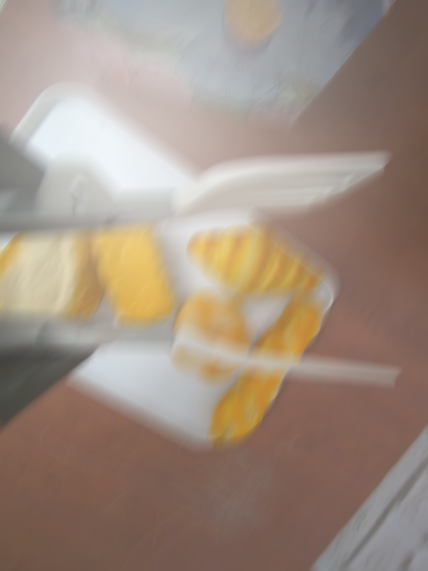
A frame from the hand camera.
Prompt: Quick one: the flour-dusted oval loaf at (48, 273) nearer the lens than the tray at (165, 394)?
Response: yes

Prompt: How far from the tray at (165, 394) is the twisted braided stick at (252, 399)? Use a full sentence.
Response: From the twisted braided stick at (252, 399) to the tray at (165, 394) it is 10.5 cm.

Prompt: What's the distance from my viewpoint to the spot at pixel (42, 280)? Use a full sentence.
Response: The z-distance from the camera to the spot at pixel (42, 280) is 22.7 cm.

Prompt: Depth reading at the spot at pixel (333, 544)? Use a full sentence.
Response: Seen from the camera, the spot at pixel (333, 544) lies at a depth of 38.2 cm.

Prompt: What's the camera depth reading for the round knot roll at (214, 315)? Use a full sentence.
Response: The round knot roll at (214, 315) lies at roughly 27.2 cm from the camera.

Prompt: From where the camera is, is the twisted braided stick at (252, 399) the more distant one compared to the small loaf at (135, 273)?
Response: yes

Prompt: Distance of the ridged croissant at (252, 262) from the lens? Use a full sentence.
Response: In this image, the depth of the ridged croissant at (252, 262) is roughly 25.2 cm.

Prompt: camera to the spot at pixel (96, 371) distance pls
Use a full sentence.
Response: In camera coordinates, the spot at pixel (96, 371) has a depth of 30.5 cm.

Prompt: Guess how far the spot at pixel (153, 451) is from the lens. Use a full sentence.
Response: In camera coordinates, the spot at pixel (153, 451) has a depth of 33.1 cm.

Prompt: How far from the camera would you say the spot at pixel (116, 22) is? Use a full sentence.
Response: From the lens, the spot at pixel (116, 22) is about 18.0 cm away.

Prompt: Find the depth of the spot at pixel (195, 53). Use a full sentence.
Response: The spot at pixel (195, 53) has a depth from the camera of 19.5 cm.

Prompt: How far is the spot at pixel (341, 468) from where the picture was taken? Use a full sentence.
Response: The scene depth at the spot at pixel (341, 468) is 36.0 cm.

